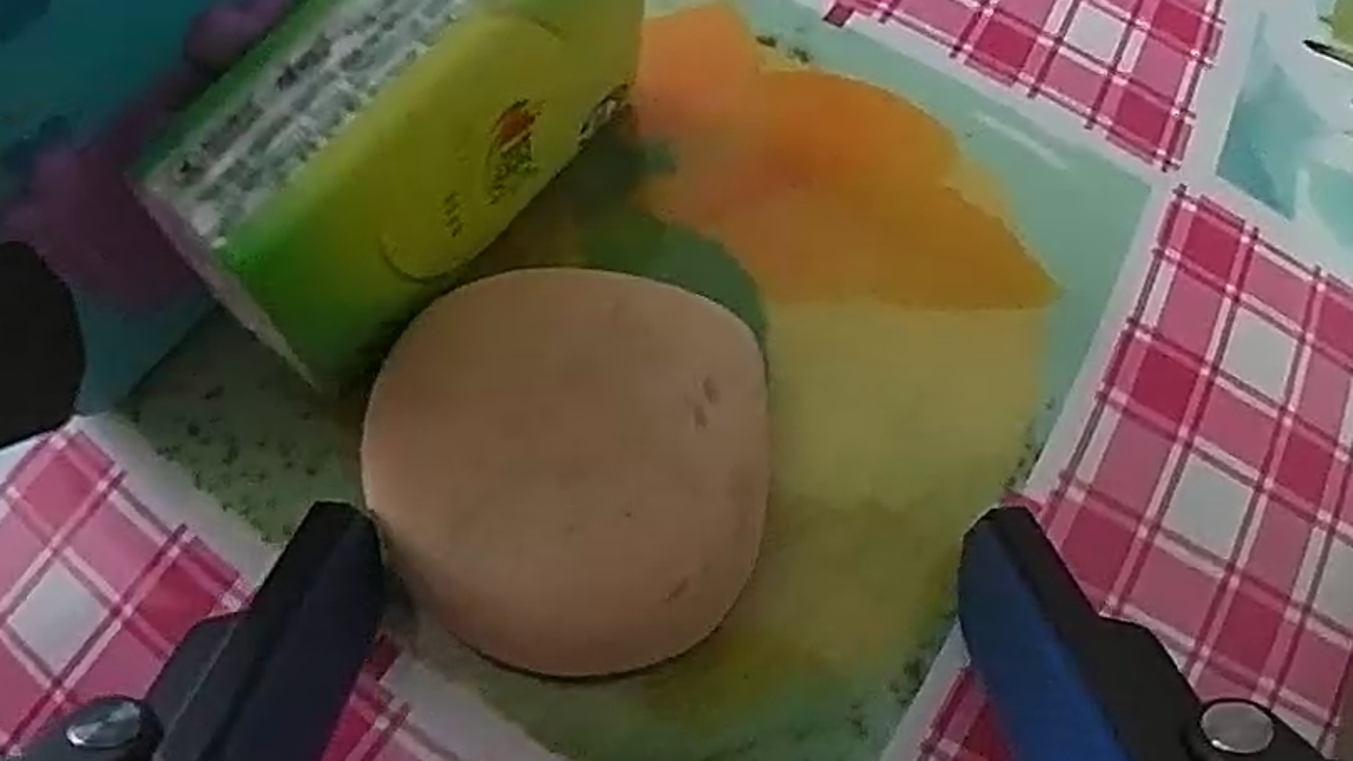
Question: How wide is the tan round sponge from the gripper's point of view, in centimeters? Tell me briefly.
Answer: Probably around 4.7 cm.

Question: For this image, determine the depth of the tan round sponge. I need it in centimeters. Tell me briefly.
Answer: 11.5 cm or so.

